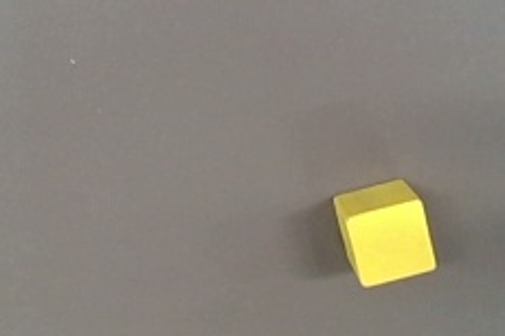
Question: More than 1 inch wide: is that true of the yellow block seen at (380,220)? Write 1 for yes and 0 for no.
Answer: 1

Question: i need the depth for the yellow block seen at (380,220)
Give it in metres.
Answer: I'd estimate 0.524 metres.

